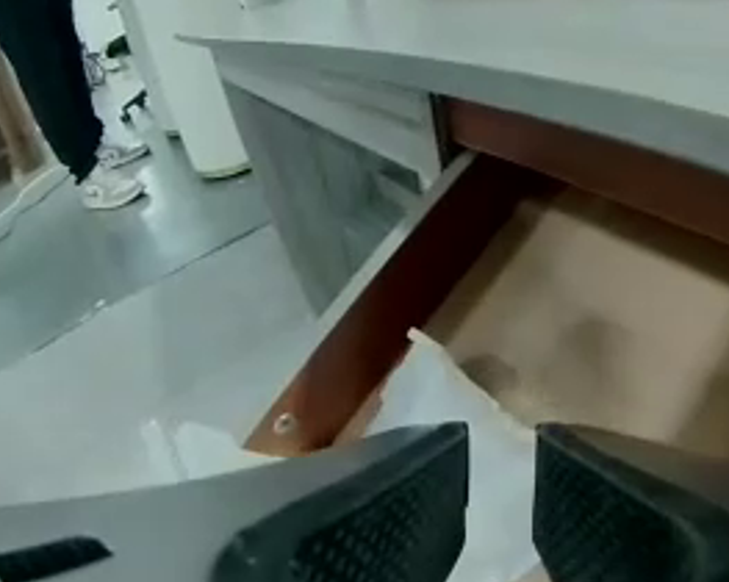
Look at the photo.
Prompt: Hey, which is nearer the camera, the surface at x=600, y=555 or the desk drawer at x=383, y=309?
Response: surface at x=600, y=555

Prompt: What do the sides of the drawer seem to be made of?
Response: They look like wood or a wood-like board with a reddish-brown finish.

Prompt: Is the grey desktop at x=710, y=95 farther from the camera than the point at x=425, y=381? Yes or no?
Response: No

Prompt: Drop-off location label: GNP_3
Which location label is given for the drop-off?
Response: GNP_3

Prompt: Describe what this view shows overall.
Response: A gripper with two dark, textured fingers is in front of a grey desk with an open drawer. Something white is near the front of the drawer, just beyond the fingers. In the background, a person in dark trousers stands on a shiny floor.

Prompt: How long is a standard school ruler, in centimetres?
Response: About 30 centimetres

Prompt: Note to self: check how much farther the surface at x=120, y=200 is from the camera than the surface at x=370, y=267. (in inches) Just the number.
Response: 45.7

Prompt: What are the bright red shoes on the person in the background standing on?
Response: The shoes are white, and they're on a grey floor.

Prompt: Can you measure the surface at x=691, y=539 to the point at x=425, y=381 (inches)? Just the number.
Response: 6.2

